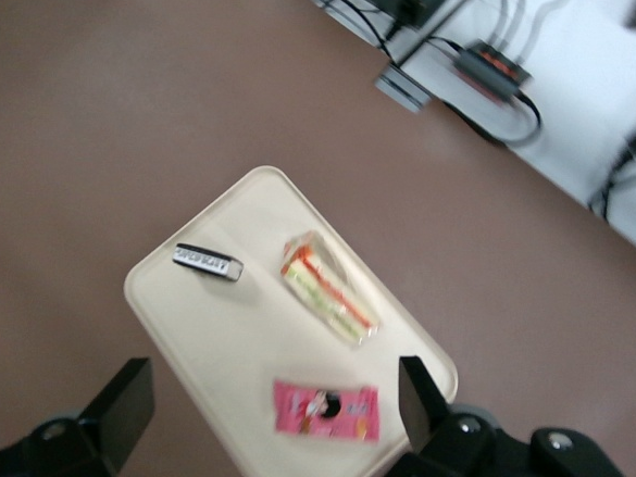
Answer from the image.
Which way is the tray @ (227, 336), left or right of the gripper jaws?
The tray @ (227, 336)? left.
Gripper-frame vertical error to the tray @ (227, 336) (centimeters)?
It's 14.7 cm down in the gripper's frame.
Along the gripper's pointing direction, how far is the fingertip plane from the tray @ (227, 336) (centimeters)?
36.3 cm.
